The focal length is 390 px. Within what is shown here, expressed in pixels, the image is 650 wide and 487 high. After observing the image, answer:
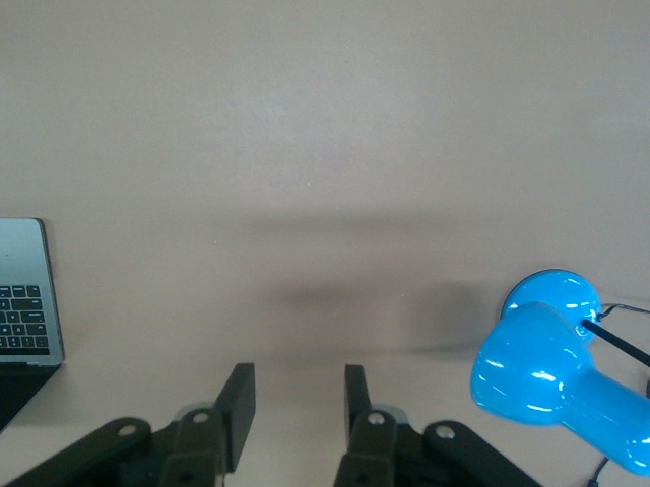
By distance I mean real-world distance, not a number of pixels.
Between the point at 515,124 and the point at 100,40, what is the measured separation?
20.93 inches

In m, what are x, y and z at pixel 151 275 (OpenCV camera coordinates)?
(-0.242, 0.042, 0.538)

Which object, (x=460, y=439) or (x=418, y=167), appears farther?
(x=418, y=167)

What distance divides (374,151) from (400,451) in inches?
17.44

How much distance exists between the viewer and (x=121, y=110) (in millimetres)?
493

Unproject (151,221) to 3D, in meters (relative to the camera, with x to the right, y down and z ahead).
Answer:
(-0.235, -0.031, 0.523)

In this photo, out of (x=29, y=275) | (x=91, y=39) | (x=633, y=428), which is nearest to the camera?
(x=633, y=428)

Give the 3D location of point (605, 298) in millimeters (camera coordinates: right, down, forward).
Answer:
(402, 78, 562)

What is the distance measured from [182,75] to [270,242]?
238 millimetres

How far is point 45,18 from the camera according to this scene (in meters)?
0.469

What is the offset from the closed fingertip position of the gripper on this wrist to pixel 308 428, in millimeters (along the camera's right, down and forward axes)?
(-19, 219, 431)

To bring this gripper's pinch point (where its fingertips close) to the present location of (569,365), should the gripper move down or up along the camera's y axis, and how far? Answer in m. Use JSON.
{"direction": "down", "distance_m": 0.038}

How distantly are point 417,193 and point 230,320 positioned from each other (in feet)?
1.029

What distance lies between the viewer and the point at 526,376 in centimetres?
32.2

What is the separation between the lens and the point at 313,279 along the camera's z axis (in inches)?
21.48

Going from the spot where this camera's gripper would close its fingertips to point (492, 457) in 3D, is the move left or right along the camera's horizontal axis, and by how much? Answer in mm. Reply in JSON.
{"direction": "right", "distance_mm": 52}

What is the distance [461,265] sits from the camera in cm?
54.7

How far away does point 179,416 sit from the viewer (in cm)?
58.4

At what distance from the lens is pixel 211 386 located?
0.575 meters

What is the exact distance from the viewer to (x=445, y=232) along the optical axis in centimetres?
53.6

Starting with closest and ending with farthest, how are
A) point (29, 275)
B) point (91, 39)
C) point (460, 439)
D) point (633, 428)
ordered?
point (460, 439) < point (633, 428) < point (91, 39) < point (29, 275)

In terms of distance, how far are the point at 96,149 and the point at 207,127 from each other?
0.147 metres

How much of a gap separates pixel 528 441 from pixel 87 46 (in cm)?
83.4

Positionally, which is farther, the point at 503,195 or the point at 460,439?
the point at 503,195

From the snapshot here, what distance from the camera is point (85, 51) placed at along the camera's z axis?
477 millimetres

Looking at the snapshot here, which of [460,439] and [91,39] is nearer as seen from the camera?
[460,439]

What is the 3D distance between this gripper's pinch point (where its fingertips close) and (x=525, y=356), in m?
0.241
